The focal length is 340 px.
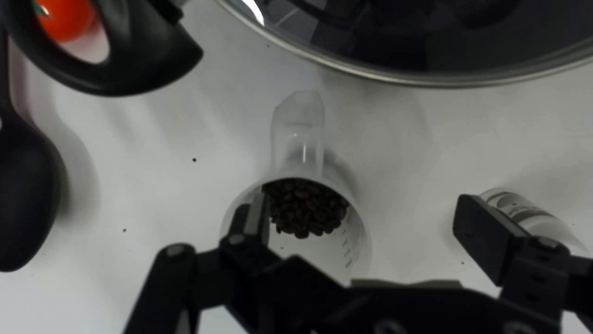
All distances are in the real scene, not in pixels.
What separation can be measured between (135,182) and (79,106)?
0.072 meters

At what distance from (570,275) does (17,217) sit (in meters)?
0.340

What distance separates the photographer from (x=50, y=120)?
10.86 inches

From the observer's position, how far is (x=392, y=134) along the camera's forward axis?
0.245 metres

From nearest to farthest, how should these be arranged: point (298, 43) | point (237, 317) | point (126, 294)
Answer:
point (237, 317), point (298, 43), point (126, 294)

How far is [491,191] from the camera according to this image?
24.2 cm

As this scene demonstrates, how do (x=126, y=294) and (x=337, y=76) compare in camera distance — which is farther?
(x=126, y=294)

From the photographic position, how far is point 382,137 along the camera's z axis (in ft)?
0.808

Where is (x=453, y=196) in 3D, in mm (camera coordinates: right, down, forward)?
(115, 21, 250)

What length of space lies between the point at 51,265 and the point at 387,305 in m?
0.336

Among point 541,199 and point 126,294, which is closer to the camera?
point 541,199

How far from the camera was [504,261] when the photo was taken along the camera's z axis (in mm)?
127

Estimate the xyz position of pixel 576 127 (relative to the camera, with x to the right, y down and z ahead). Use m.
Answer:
(0.188, -0.027, 0.229)

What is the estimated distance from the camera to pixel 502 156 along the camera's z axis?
0.784ft

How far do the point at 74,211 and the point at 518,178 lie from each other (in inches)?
13.94

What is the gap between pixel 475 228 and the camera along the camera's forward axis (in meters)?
0.145

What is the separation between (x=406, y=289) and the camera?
0.319 ft

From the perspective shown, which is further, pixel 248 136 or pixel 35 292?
pixel 35 292

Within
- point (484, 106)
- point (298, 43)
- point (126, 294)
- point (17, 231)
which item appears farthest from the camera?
point (126, 294)

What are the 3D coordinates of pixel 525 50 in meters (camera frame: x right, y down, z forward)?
(0.095, -0.049, 0.142)

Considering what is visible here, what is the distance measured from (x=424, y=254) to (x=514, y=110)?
12.1 cm

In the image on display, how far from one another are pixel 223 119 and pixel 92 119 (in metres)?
0.108

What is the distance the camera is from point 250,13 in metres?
0.139
